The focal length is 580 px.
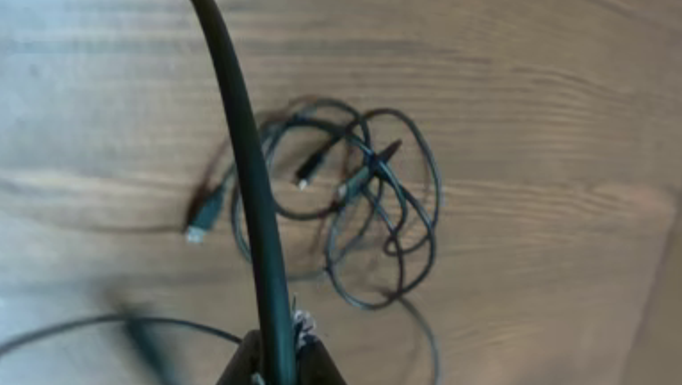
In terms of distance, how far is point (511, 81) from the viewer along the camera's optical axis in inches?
22.67

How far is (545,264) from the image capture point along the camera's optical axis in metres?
0.72

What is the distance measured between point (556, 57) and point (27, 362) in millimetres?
550

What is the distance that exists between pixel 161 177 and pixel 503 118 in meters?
0.35

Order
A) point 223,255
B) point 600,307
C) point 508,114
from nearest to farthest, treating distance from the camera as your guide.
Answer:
point 223,255, point 508,114, point 600,307

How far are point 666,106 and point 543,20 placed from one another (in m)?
0.32

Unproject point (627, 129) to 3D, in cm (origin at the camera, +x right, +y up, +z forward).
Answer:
(35.4, 8.0, 74.5)

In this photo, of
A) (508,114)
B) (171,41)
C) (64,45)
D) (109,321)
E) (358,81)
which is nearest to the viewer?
(64,45)

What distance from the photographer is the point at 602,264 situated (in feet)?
2.66

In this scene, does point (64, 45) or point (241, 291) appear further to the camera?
point (241, 291)

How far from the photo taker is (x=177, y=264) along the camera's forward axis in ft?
1.33

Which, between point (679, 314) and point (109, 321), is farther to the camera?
point (679, 314)

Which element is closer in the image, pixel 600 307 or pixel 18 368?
pixel 18 368

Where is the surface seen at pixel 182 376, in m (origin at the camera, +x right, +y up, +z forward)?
(-0.121, -0.140, 0.439)

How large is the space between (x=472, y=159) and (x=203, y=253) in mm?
287

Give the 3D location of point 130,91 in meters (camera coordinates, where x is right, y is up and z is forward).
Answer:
(-0.131, 0.063, 0.347)

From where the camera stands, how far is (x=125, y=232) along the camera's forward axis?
1.229 ft

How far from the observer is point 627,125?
74.2cm

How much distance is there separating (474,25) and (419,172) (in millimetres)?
139

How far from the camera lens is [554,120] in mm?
641

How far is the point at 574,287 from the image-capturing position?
2.565 feet

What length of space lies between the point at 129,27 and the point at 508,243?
47.2 centimetres

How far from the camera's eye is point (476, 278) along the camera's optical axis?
639 mm
